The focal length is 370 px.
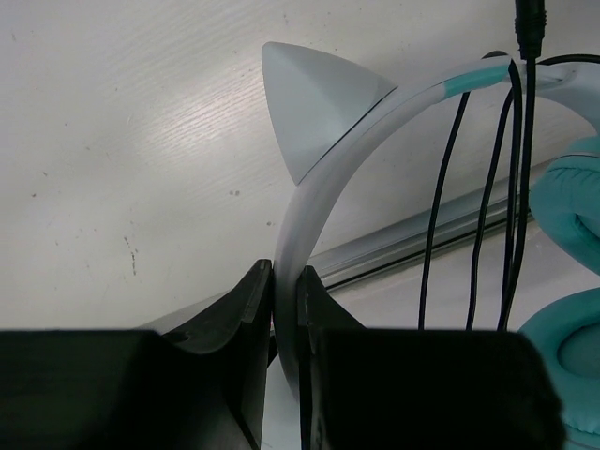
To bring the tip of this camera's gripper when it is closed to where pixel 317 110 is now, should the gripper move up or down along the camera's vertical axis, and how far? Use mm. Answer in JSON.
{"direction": "up", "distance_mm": 55}

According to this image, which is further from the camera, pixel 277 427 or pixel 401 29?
pixel 277 427

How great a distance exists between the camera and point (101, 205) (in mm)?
335

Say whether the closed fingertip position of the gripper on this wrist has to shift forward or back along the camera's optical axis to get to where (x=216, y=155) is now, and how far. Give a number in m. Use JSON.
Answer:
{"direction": "forward", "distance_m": 0.162}

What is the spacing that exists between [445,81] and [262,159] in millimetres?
210

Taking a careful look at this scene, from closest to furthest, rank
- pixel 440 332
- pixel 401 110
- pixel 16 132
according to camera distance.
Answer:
pixel 440 332 < pixel 401 110 < pixel 16 132

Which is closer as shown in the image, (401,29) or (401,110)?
(401,110)

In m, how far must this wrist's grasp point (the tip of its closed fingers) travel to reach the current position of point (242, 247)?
0.198

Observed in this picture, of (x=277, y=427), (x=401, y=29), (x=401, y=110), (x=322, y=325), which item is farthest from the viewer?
(x=277, y=427)

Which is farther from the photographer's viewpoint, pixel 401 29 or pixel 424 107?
pixel 401 29

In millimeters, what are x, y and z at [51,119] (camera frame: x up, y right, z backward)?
(93, -212, -310)

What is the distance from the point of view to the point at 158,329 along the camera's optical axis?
0.382m

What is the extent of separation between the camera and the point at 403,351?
33 mm

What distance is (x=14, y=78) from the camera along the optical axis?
0.299 m

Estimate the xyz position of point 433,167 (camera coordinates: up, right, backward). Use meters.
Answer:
(0.050, 0.110, -0.302)

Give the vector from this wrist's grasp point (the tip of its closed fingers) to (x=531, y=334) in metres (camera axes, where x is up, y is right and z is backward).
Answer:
(-0.032, 0.111, -0.017)

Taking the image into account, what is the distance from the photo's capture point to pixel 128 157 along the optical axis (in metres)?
0.317

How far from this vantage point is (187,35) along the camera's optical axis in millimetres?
279

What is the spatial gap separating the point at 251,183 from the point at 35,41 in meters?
0.202

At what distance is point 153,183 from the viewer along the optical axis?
32.4cm

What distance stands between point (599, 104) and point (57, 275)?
17.00 inches

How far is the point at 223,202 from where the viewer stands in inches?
12.84

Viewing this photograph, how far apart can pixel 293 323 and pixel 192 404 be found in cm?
7.7

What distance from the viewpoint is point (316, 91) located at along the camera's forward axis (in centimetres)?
12.0

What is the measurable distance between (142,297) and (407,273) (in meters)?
0.259

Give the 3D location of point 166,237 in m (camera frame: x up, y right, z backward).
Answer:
(-0.009, -0.124, -0.343)

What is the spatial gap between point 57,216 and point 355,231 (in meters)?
0.277
